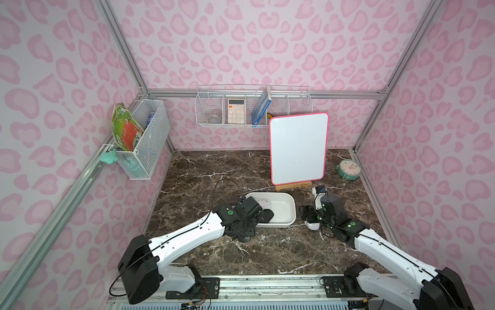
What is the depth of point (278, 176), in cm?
97.2
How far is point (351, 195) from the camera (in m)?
1.017
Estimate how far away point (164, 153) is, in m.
1.196
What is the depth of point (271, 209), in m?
0.961
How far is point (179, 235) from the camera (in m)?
0.465
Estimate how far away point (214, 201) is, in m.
0.998
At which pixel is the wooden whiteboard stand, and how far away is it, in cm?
(300, 185), 99.8 cm
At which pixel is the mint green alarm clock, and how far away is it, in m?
(348, 169), 1.090 m
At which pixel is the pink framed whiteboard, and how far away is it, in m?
(298, 143), 0.906 m
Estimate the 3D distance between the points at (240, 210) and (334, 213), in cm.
30.3
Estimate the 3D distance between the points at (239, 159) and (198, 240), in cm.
74.2
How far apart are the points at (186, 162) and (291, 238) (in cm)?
74.2
